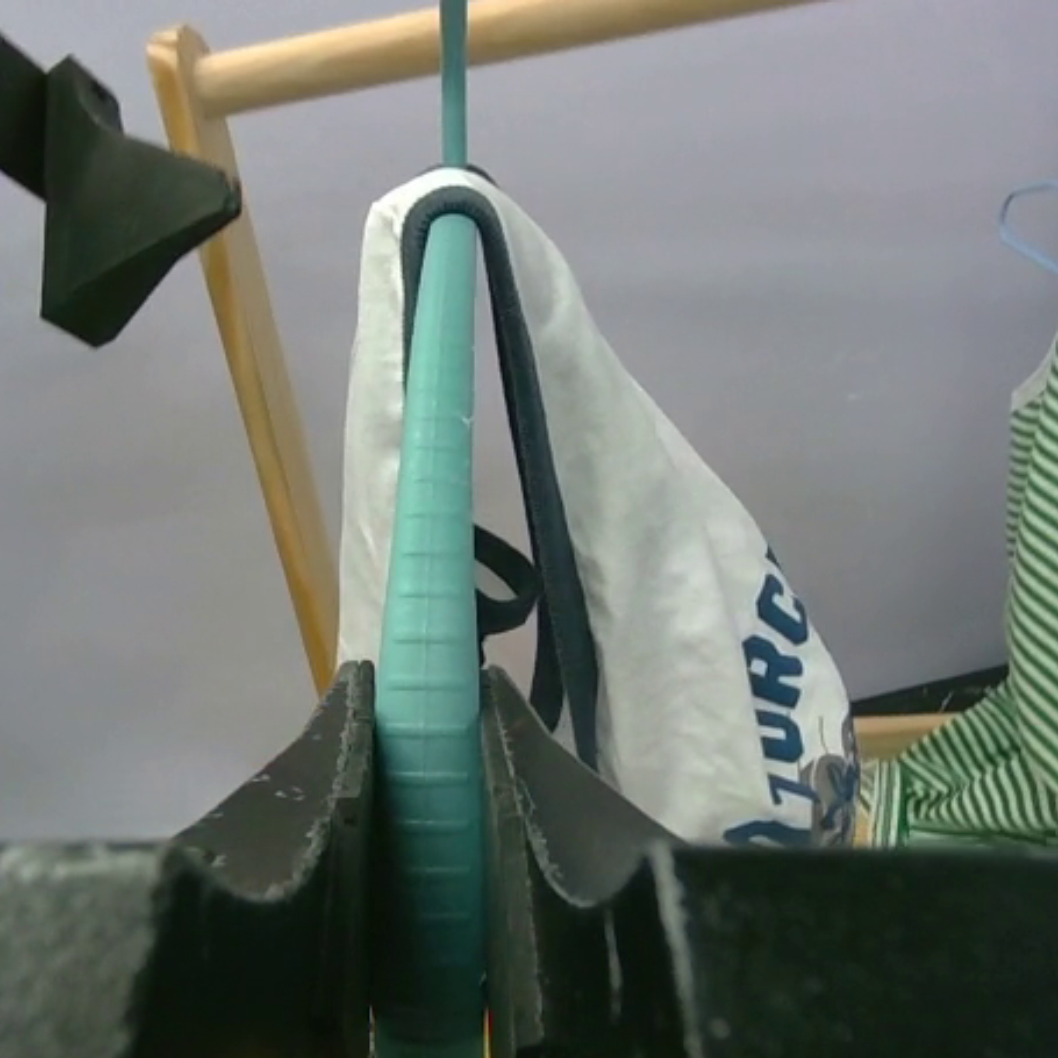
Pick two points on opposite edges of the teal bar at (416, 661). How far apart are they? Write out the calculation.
Physical span: about 1.3 cm
Edges: (380, 661), (480, 661)
Span in the image = 480 - 380 = 100 px
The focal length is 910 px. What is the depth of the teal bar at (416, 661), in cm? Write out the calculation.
Distance = focal length * physical span / span in the image = 910 * 1.3 / 100 = 11.8 cm
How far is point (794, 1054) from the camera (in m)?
0.030
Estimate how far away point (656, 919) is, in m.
0.036
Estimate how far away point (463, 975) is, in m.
0.106
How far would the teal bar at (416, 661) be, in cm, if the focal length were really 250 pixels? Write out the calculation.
Distance = focal length * physical span / span in the image = 250 * 1.3 / 100 = 3.2 cm
